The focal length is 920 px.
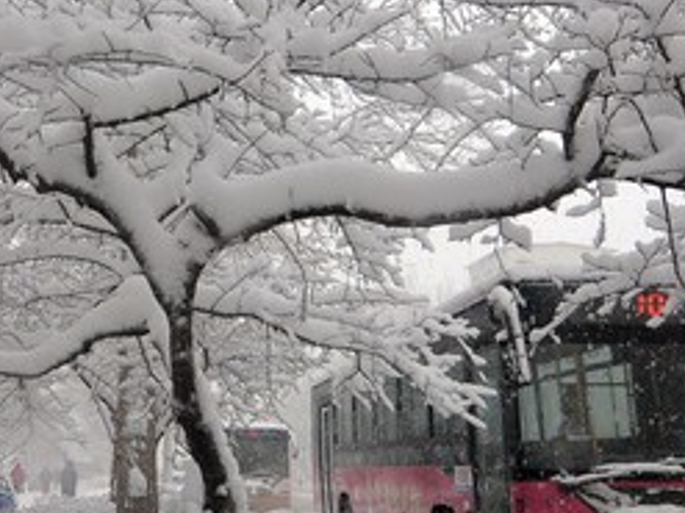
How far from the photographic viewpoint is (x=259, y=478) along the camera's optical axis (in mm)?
24434

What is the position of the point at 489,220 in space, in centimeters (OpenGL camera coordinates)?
(67, 17, -461)

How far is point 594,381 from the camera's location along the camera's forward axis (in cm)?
917

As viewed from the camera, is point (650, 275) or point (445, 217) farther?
point (650, 275)

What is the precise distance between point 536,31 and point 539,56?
0.86m

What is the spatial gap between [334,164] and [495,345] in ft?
18.0

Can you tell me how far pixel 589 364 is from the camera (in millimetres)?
9220

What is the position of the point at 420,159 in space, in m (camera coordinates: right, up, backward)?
(0.65, 0.88, -8.56)

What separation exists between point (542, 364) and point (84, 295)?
448cm

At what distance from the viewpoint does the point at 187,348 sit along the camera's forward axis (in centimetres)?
427

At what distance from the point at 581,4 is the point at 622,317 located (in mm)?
6036

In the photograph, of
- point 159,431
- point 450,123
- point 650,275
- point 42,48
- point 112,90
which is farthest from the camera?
point 159,431

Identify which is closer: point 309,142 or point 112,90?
point 112,90

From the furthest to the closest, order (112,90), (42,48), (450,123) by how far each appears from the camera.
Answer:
1. (450,123)
2. (112,90)
3. (42,48)

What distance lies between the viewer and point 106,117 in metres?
3.77

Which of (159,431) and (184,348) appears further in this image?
(159,431)

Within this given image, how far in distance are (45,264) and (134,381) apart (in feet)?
8.00

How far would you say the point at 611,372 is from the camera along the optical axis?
9.21 metres

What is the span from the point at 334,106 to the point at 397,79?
411cm

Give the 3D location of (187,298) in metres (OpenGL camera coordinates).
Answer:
(-0.73, -0.19, -4.20)

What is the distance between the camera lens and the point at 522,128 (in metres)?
4.34

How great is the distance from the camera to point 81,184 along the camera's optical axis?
13.1 feet

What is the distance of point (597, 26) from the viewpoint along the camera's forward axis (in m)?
3.34
